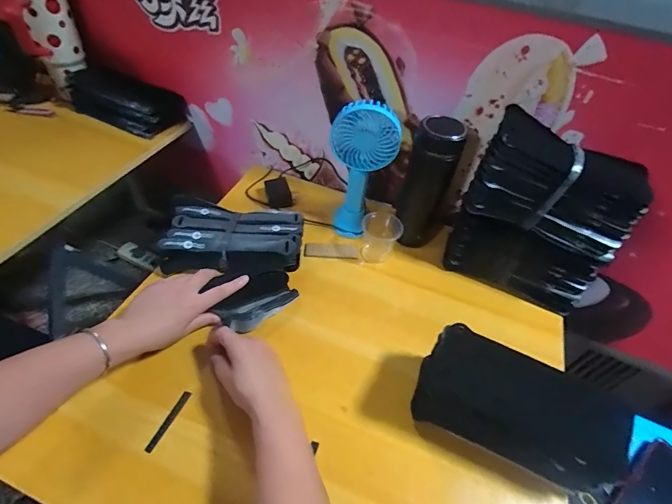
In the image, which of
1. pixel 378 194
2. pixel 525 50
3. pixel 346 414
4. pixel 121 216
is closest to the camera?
pixel 346 414

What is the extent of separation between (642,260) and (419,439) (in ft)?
1.887

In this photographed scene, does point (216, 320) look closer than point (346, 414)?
No

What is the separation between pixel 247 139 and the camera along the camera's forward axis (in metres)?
0.820

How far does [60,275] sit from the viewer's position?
1.228m

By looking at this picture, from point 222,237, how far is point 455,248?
37.6cm

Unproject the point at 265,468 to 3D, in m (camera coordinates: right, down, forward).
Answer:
(-0.065, 0.198, 0.349)

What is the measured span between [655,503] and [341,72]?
754mm

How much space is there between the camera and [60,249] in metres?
1.193

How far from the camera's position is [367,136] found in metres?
0.582

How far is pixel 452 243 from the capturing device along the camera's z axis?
2.083 feet

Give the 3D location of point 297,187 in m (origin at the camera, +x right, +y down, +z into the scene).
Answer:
(-0.075, -0.123, 0.740)

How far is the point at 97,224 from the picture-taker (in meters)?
1.344

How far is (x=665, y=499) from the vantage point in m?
0.512

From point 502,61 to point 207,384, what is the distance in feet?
1.935

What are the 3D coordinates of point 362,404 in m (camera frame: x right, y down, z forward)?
(0.033, 0.188, 0.477)

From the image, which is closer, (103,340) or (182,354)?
(103,340)

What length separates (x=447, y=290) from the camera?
623 mm

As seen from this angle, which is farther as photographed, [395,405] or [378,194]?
[378,194]

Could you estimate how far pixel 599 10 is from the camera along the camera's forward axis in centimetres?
49.4

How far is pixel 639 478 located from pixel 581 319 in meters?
0.278

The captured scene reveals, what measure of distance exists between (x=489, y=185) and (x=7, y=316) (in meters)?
1.450

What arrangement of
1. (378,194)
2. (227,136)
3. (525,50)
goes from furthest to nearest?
1. (227,136)
2. (378,194)
3. (525,50)
